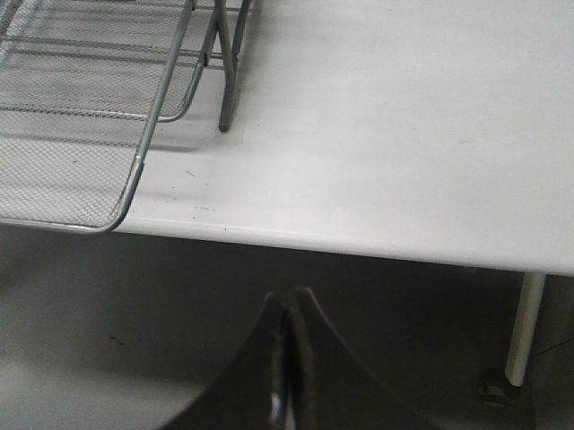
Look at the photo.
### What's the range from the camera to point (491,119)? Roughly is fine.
About 0.45 meters.

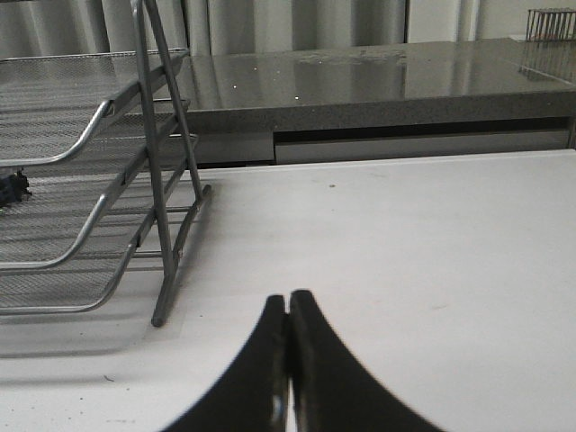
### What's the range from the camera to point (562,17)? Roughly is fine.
About 1.08 meters.

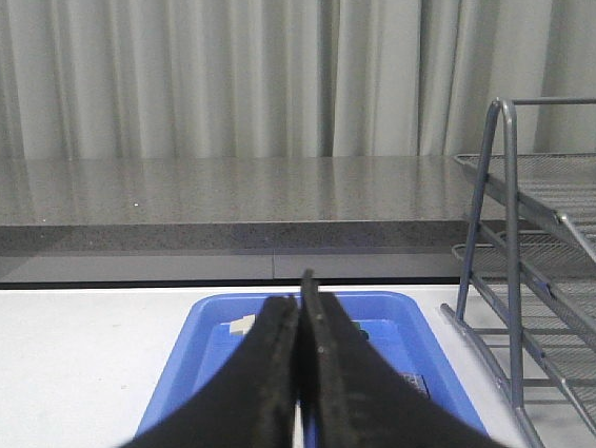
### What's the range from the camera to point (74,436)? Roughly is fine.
About 0.44 meters.

